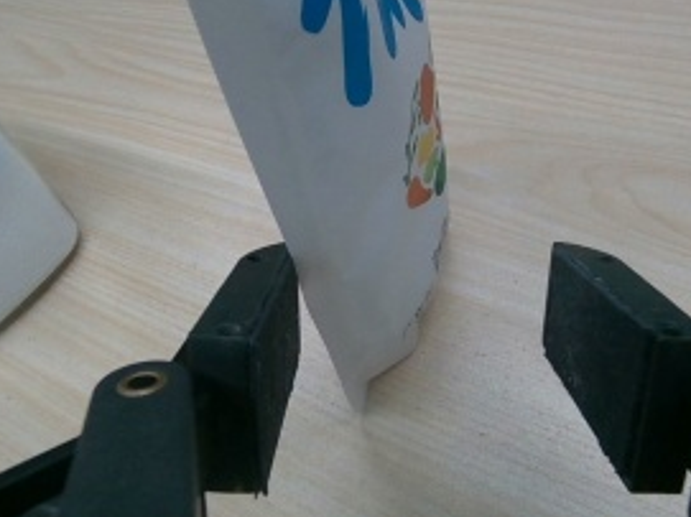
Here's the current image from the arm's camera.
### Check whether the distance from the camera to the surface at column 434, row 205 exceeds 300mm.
No.

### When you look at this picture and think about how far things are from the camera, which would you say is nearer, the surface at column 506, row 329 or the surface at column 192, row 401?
The surface at column 192, row 401 is nearer.

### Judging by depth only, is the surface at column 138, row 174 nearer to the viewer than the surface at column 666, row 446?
No.

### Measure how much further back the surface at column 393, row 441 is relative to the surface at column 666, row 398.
81mm more distance.

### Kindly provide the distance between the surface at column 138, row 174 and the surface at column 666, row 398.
Approximately 222mm.

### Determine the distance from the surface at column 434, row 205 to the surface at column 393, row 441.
Looks like 66mm.

